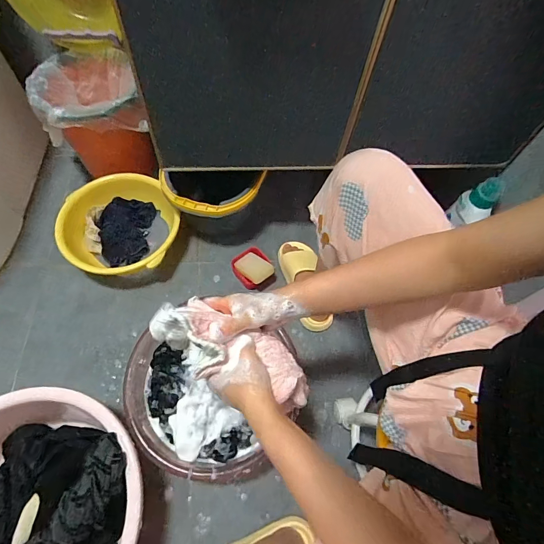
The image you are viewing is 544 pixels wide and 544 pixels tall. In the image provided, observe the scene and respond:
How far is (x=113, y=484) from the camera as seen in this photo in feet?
1.81

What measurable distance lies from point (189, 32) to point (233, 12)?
77 mm

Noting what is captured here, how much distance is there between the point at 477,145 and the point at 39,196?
1.11 m

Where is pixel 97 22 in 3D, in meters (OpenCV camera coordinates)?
(-0.426, -0.606, 0.803)

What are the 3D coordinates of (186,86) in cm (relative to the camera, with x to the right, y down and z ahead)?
(-15.1, -32.6, 59.0)

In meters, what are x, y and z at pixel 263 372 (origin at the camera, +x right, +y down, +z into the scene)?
(-0.011, 0.122, 0.418)

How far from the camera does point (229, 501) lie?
0.68 m

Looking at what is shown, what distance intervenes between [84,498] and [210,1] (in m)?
0.77

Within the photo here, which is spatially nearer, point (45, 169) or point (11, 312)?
point (11, 312)

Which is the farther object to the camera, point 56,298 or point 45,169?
point 45,169

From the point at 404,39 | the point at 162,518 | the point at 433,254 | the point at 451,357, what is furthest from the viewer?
the point at 162,518

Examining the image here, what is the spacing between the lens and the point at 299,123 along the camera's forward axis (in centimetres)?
69.3

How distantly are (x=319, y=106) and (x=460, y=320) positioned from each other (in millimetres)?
458

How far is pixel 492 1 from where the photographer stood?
19.10 inches

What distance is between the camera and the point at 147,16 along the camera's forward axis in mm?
479

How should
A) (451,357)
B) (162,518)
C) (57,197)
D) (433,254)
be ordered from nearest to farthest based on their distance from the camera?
1. (433,254)
2. (451,357)
3. (162,518)
4. (57,197)

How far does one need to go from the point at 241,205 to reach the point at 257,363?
46.1 cm

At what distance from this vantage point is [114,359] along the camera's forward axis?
2.535ft

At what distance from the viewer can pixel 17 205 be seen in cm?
88.8

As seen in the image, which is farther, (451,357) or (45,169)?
(45,169)

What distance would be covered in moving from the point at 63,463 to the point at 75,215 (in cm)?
56.5

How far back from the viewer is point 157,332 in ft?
1.38

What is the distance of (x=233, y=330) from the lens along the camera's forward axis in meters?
0.42
